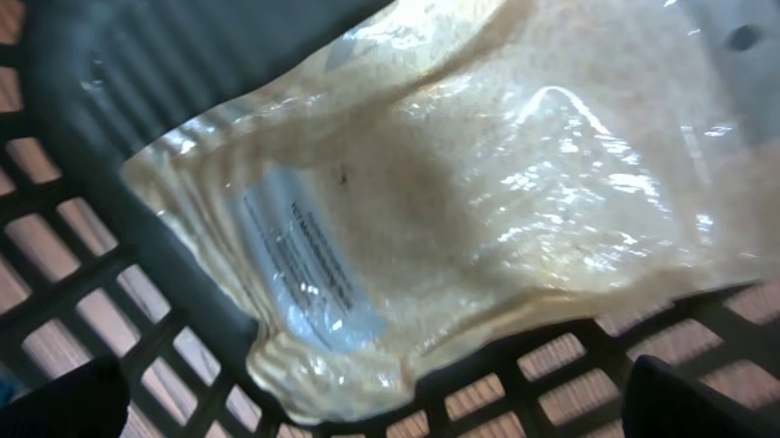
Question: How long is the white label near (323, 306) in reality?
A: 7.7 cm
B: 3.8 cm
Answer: A

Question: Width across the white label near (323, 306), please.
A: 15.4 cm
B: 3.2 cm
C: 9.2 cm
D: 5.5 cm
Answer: B

